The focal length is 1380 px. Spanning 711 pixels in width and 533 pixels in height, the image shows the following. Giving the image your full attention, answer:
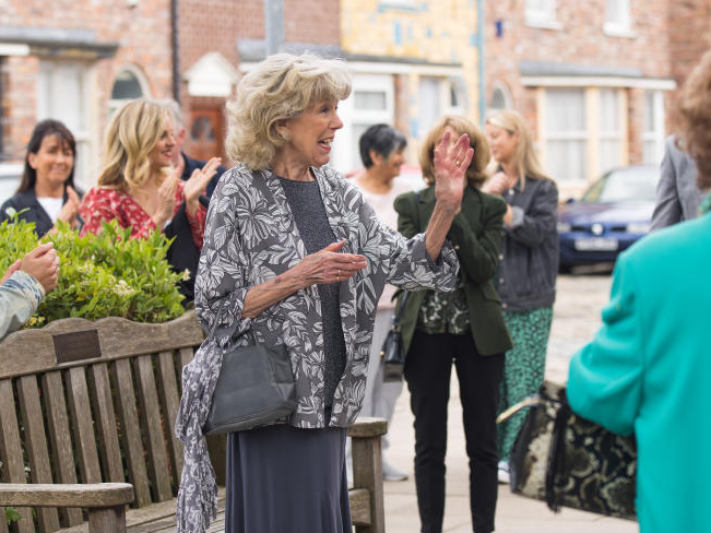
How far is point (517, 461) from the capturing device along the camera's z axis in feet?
10.7

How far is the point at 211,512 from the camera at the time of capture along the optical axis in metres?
4.29

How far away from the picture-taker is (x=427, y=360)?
6.22 metres

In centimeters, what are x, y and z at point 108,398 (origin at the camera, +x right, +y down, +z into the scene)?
(-90, 48, 502)

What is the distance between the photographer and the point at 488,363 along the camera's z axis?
6188 millimetres

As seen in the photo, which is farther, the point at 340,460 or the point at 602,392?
the point at 340,460

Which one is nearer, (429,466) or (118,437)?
(118,437)

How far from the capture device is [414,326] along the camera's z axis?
245 inches

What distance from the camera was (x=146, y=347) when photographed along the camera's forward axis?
5200 millimetres

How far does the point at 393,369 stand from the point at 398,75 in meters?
19.7

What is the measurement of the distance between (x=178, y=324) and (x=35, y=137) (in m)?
3.11

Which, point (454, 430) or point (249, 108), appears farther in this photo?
point (454, 430)

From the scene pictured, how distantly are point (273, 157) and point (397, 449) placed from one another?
16.4ft

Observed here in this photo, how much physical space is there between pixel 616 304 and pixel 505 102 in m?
26.3

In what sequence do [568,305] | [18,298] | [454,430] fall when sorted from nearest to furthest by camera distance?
[18,298] < [454,430] < [568,305]

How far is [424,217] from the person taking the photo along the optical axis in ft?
20.7

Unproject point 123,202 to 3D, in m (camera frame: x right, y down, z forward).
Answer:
(-1.14, -0.31, 6.76)

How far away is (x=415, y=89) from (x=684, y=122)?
76.6 feet

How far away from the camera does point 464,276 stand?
20.5 ft

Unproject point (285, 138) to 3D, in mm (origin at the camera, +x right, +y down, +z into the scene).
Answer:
(-215, -394, 4231)

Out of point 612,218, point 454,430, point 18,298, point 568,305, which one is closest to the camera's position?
point 18,298

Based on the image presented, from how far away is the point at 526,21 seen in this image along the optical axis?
28.8 m

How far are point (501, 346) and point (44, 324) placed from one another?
2.08m
